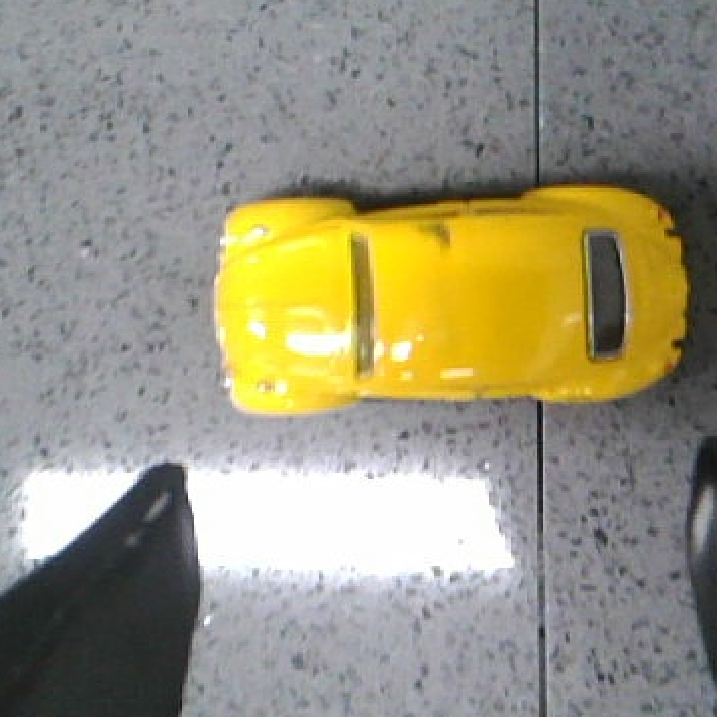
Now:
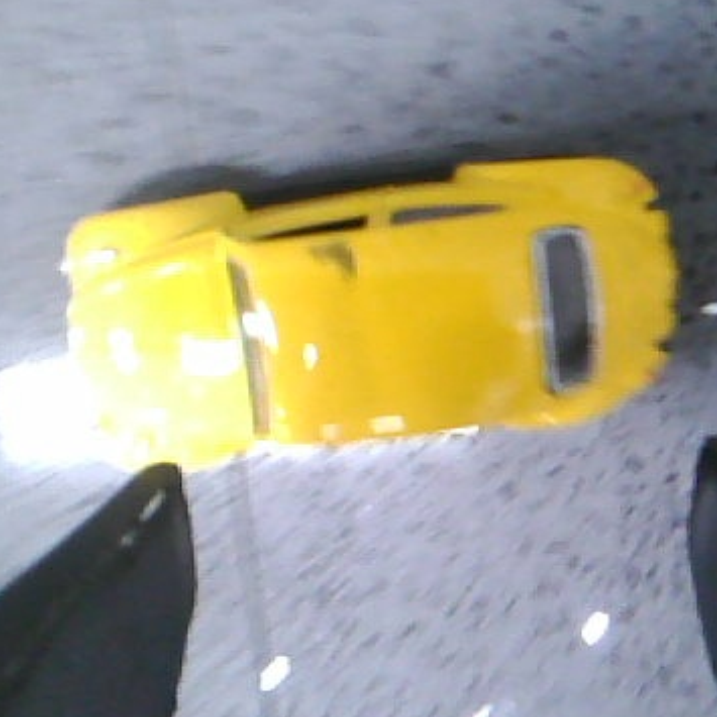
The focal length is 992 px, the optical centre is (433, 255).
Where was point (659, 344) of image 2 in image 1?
moved
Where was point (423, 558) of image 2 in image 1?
hidden
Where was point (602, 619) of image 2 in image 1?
out of view
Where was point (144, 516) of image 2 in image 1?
on the gripper
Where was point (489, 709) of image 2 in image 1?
out of view
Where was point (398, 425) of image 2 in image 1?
moved
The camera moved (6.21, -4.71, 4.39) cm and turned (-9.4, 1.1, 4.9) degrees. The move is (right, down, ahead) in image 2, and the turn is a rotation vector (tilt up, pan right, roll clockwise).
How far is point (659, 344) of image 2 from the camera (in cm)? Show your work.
Same point in image 1: it moved, so can't triangulate
Depth ~ 16.0 cm
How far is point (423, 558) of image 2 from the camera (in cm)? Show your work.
Same point in image 1: hidden, so can't triangulate
Depth ~ 19.5 cm
